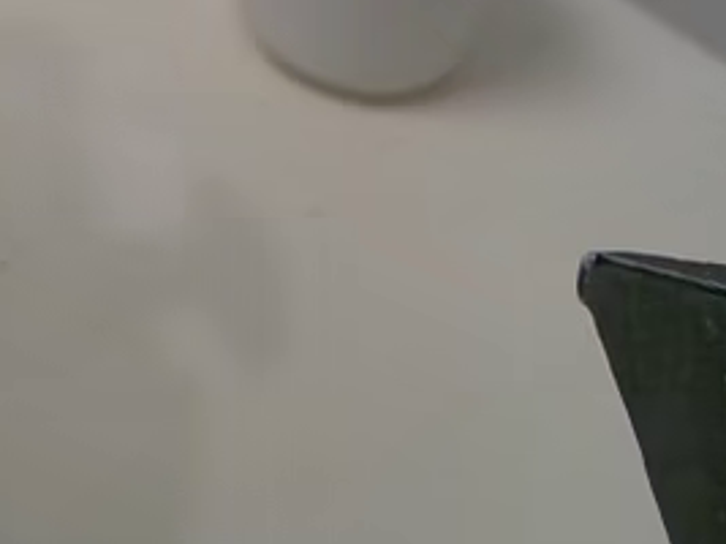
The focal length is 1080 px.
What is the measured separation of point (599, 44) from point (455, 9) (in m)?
0.104

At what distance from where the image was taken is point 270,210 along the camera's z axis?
0.980 feet

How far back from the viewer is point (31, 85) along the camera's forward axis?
30.2 cm

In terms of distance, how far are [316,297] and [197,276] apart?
32 millimetres

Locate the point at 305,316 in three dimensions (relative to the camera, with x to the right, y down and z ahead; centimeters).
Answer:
(-1.5, 1.1, 28.0)

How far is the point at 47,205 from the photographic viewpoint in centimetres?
27.8

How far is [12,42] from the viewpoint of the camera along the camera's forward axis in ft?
1.018

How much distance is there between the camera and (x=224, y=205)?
0.295 metres

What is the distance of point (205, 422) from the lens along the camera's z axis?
0.254 metres

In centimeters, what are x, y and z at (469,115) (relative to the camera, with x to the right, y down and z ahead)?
(3.3, -4.9, 34.4)

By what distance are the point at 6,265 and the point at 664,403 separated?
0.663ft

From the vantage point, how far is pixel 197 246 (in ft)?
0.932

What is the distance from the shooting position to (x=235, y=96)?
1.056ft

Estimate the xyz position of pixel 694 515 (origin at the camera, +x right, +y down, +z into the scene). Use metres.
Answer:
(0.026, 0.019, 0.093)

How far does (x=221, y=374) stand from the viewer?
0.263 m
